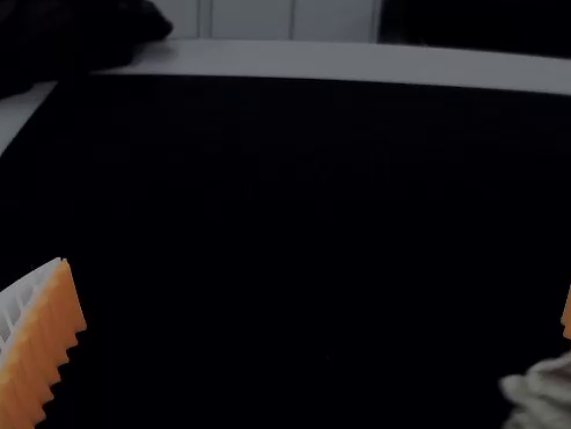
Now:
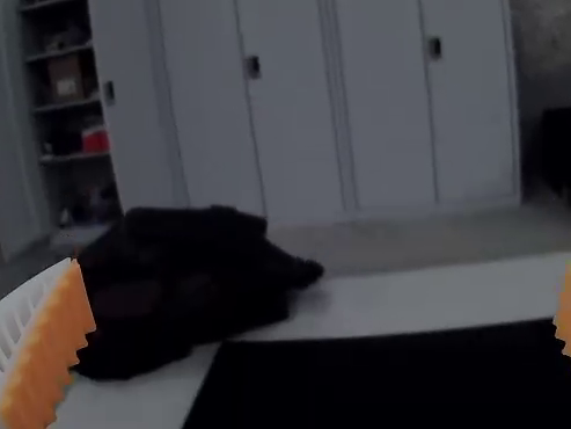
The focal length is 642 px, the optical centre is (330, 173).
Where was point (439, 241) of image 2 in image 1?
hidden
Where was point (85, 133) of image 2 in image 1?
out of view
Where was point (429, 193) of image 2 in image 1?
[284, 24]
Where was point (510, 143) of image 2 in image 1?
out of view
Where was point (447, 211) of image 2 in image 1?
hidden
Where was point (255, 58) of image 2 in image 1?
out of view
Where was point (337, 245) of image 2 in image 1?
hidden
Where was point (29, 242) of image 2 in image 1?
out of view
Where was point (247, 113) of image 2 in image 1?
out of view
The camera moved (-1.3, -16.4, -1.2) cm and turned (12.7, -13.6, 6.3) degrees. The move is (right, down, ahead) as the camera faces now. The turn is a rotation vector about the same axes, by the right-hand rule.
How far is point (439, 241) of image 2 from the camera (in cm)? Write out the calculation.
In image 1: hidden, so can't triangulate
Depth by eye ≈ 312.8 cm
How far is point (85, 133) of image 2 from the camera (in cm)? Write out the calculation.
In image 1: out of view, so can't triangulate
Depth by eye ≈ 343.4 cm
